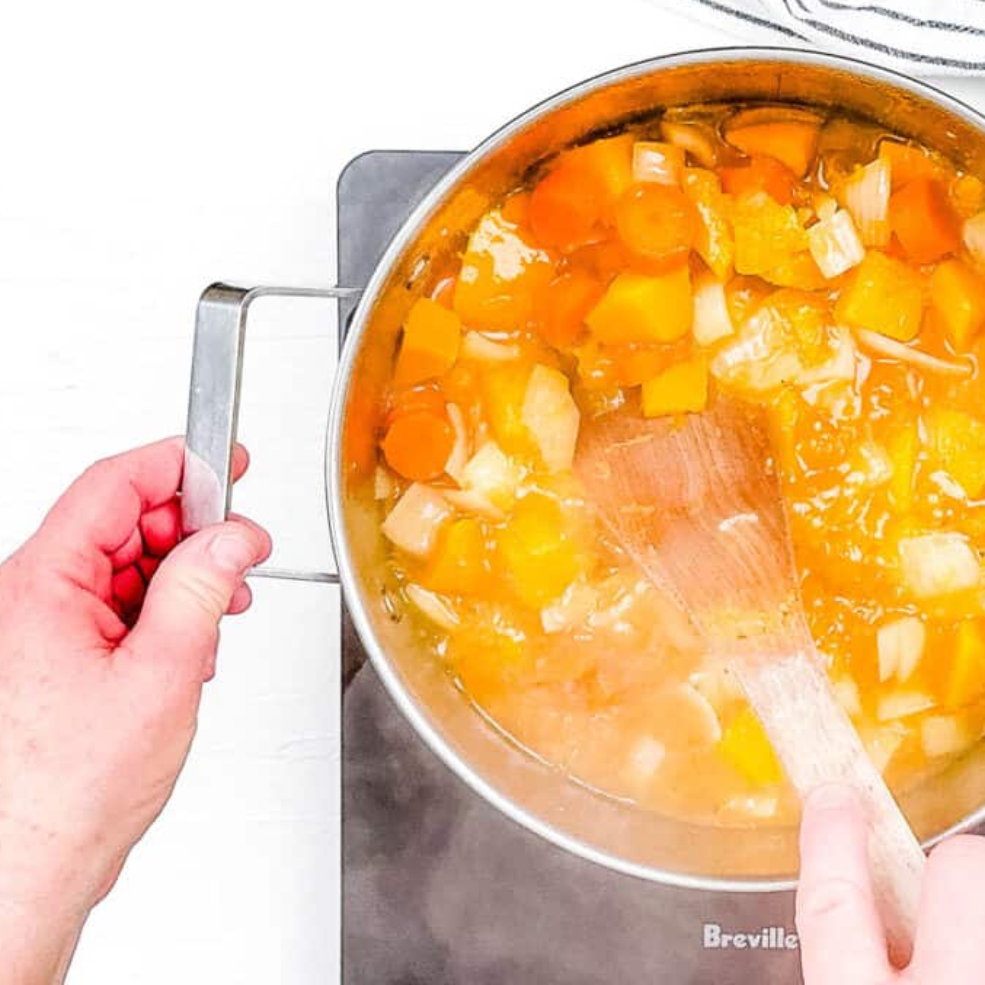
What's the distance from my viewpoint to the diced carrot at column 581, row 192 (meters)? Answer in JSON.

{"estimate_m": 0.721}

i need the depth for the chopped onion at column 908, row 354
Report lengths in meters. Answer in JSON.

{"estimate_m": 0.727}

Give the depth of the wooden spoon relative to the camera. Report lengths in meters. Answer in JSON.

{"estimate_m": 0.718}

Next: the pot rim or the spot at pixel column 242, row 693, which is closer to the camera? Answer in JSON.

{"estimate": "pot rim"}

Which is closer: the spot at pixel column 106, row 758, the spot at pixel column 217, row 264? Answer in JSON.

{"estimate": "spot at pixel column 106, row 758"}

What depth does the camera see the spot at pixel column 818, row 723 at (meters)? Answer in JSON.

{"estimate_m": 0.699}

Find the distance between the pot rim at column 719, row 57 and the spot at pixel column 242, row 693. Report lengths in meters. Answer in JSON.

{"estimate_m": 0.288}

